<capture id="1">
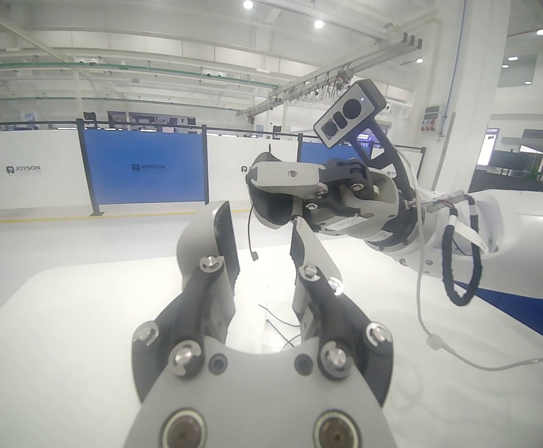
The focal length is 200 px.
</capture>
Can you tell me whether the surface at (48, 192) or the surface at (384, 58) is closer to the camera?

the surface at (48, 192)

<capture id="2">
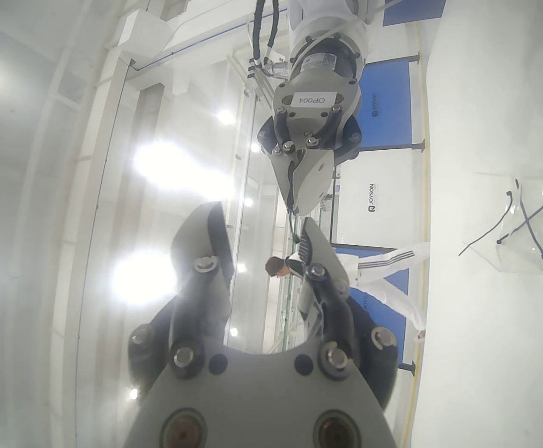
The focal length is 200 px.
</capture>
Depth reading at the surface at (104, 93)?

390 centimeters

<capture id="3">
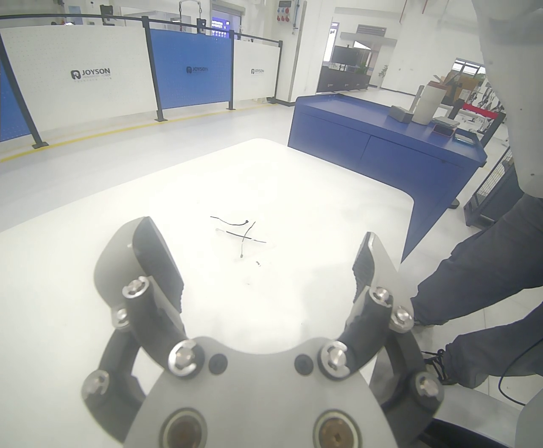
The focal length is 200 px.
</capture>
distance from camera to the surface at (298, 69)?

390 centimeters

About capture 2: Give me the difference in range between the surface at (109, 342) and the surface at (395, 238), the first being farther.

43 centimeters

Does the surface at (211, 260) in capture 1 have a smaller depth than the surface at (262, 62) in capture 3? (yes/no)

yes

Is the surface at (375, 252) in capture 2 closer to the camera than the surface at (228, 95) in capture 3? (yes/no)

yes

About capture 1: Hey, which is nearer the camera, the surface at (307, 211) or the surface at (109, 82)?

the surface at (307, 211)

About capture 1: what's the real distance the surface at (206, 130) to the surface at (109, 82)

369 centimeters

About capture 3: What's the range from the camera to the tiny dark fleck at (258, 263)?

35 centimeters

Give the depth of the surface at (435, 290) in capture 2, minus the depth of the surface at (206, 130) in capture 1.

-223 centimeters

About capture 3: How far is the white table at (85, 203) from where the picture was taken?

41 centimeters

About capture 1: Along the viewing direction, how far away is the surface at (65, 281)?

43 centimeters

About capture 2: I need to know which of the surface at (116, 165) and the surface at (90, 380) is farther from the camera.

the surface at (116, 165)

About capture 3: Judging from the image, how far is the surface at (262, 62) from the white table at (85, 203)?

439 centimeters

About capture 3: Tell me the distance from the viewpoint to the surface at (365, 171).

73 centimeters

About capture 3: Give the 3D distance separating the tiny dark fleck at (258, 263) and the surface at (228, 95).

397 centimeters

